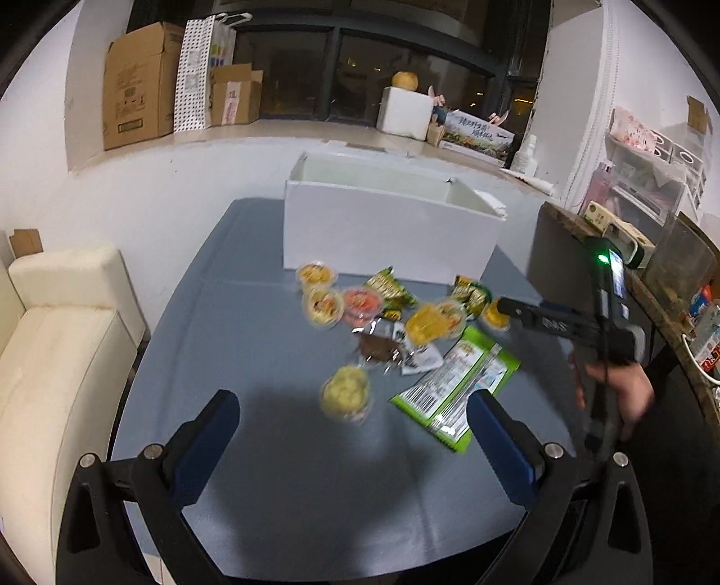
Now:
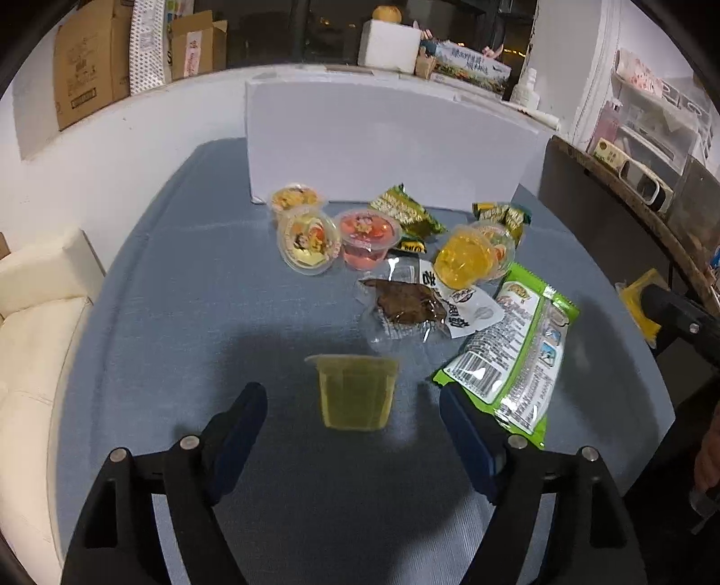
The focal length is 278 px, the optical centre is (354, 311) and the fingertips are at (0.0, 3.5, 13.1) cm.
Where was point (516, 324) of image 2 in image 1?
[457, 370]
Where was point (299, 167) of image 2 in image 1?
[320, 248]
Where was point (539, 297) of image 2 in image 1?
[483, 353]
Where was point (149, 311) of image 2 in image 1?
[205, 345]
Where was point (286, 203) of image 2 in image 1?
[309, 277]
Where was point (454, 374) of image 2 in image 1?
[406, 398]
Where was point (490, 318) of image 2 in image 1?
[432, 364]
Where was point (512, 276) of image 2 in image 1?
[465, 337]
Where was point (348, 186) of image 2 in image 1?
[355, 260]
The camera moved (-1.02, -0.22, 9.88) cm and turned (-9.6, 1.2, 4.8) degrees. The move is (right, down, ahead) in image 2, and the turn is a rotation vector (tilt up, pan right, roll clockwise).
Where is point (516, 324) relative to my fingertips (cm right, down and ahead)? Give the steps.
Match in image 1: (457, 370)
Lens distortion: too large to triangulate
Estimated depth ~ 16.2 cm
Right of the camera ~ 10.8 cm
Down from the camera ~ 0.9 cm
Offset = (right, down, depth) - fingertips = (10.8, 0.9, 16.2) - (0.0, 3.5, 13.1) = (10.8, -2.6, 3.1) cm
Would closing now pinch that exact spot? no
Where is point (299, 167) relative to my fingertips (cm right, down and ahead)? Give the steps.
Match in image 1: (320, 248)
Lens distortion: too large to triangulate
Estimated depth ~ 21.5 cm
Right of the camera ~ -4.8 cm
Down from the camera ~ -12.6 cm
Offset = (right, down, depth) - fingertips = (-4.8, -12.6, 21.5) - (0.0, 3.5, 13.1) = (-4.8, -16.1, 8.4) cm
Would closing now pinch that exact spot? no
